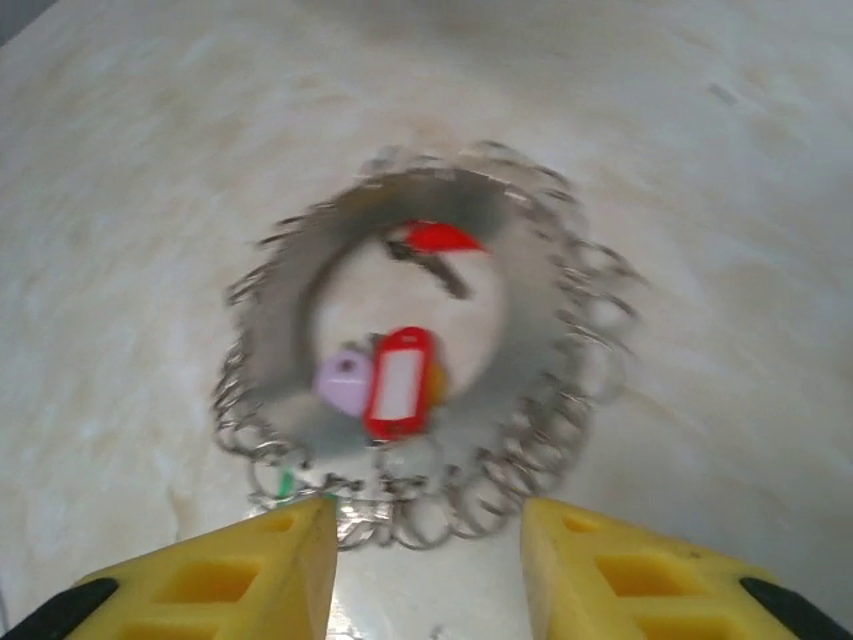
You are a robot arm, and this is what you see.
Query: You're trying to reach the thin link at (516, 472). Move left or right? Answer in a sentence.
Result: To center on the thin link at (516, 472), the arm must translate right.
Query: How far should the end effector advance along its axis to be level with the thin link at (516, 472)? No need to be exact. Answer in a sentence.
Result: The fingertips would draw even with the thin link at (516, 472) after a forward move of 67 mm.
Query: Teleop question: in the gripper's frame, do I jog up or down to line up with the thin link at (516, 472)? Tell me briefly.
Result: It's down.
